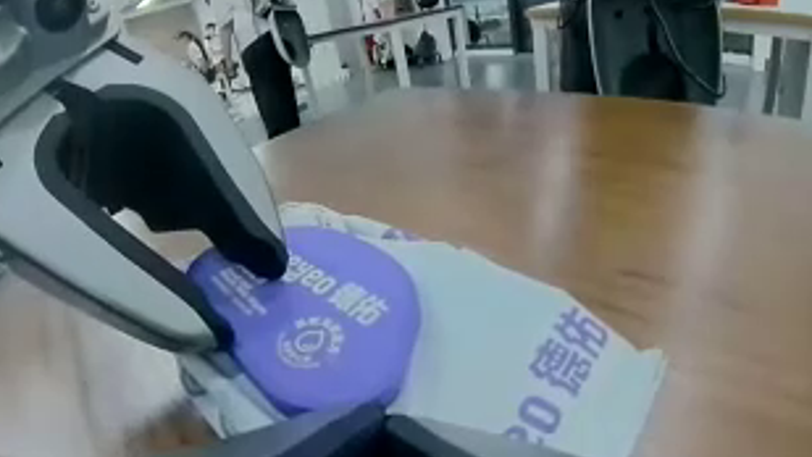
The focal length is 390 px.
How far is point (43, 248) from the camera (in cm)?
8.6
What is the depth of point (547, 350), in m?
0.10
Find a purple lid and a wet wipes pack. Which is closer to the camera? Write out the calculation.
Purple lid: at (321, 311), depth: about 12.9 cm
Wet wipes pack: at (547, 353), depth: about 10.4 cm
Comparison: 10.4 < 12.9
Closer to the camera: wet wipes pack
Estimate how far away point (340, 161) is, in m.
0.35
